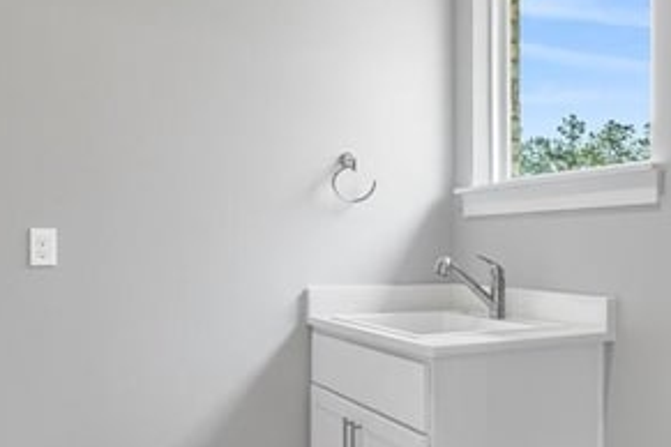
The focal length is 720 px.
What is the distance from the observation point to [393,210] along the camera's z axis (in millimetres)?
2650

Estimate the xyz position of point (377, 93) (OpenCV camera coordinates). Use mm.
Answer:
(159, -475, 2634)

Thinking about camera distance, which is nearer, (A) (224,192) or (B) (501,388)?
(B) (501,388)

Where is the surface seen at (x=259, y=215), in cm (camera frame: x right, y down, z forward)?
(-24, -3, 245)

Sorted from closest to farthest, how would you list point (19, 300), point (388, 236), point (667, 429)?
point (667, 429) < point (19, 300) < point (388, 236)

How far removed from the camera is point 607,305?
1953mm

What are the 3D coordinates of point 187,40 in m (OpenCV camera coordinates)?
(-0.46, -0.58, 2.37)

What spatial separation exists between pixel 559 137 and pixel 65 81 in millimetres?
1564

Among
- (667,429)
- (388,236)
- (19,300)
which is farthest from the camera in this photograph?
(388,236)

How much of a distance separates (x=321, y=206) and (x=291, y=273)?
0.83 feet

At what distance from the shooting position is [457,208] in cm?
274

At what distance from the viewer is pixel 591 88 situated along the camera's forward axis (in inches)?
89.0

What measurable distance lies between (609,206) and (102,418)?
162 centimetres

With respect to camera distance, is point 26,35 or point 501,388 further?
point 26,35

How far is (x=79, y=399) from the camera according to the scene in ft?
7.32

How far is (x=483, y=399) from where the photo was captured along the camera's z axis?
1817 millimetres

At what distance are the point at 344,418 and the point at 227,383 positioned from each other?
43cm

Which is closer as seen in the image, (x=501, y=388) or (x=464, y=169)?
(x=501, y=388)

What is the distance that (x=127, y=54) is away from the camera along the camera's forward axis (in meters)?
2.29

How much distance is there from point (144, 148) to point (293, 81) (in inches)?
21.7

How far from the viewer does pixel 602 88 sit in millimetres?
2204

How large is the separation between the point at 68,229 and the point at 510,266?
1391mm

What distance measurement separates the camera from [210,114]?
2.39 meters
